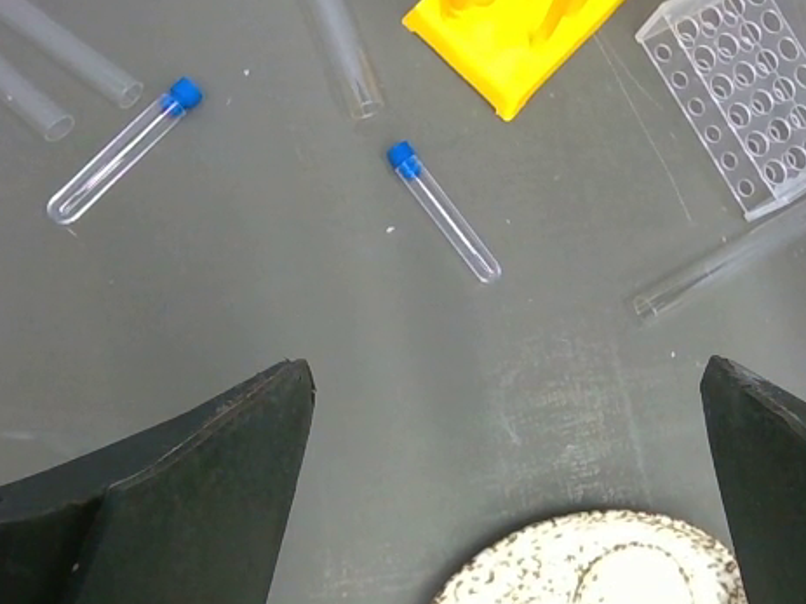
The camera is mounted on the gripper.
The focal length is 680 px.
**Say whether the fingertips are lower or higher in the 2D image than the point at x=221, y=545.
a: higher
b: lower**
a: higher

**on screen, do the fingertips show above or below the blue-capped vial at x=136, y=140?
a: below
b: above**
a: below

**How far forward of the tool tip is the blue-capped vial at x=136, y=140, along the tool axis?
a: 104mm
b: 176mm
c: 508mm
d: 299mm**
b: 176mm

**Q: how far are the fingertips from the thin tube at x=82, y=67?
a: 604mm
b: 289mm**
b: 289mm

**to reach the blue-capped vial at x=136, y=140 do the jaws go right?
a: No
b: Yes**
a: No

